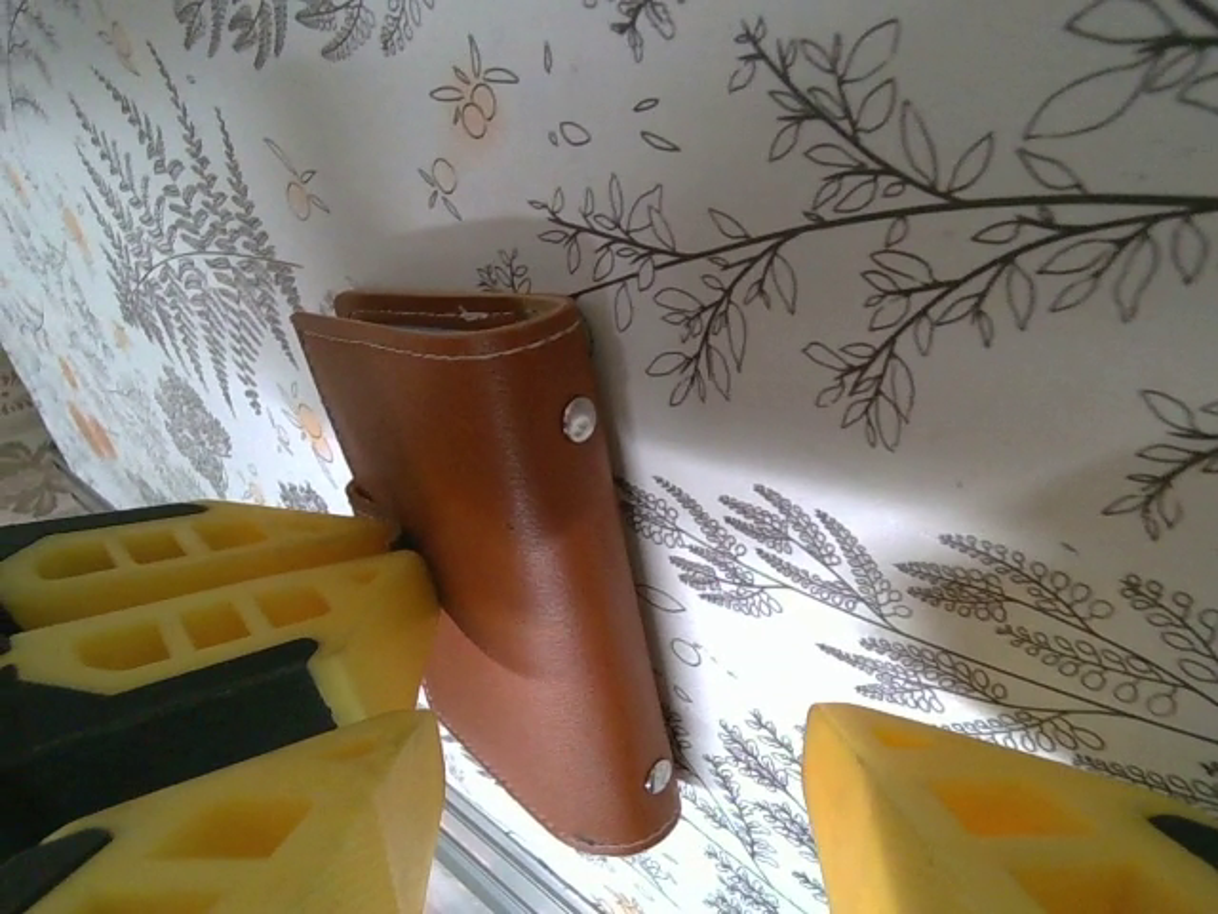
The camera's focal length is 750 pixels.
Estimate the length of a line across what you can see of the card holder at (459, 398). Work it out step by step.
True size ≈ 11.3 cm
Edge pixels: (429, 296), (609, 854)
Size in the image = √((609 - 429)² + (854 - 296)²) = 586 px
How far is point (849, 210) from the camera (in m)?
0.08
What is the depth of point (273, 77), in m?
0.14
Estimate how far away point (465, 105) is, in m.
0.11
